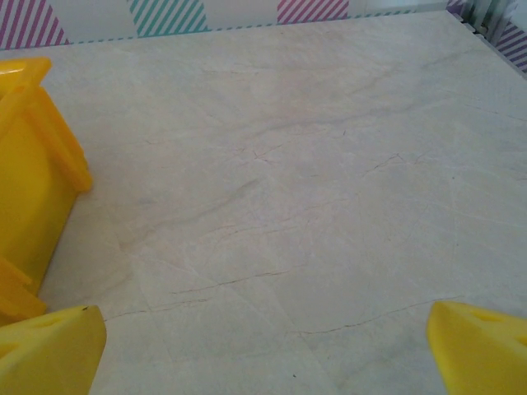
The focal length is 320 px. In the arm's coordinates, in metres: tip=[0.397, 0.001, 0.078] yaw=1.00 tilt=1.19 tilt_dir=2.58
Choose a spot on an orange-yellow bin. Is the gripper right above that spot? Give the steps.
Orange-yellow bin: pixel (30, 169)
Going straight down, the gripper lands at: (271, 377)
Error right in the picture ≈ -0.122 m
Error up in the picture ≈ 0.089 m
Picture right, in the arm's axes = (cos(yaw), sin(yaw)) = (cos(1.00), sin(1.00)) = (0.540, 0.841)
Picture up, in the arm's axes = (-sin(yaw), cos(yaw)) = (-0.841, 0.540)
Move = error right · picture right + error up · picture up = -0.122 · (0.540, 0.841) + 0.089 · (-0.841, 0.540) = (-0.141, -0.055) m
New position = tip + move = (0.397, 0.001) + (-0.141, -0.055) = (0.256, -0.054) m
Distance to move = √((-0.141)² + (-0.055)²) = 0.151 m
Lined up (within 0.02 m)? 0.151 ≥ 0.02, so no
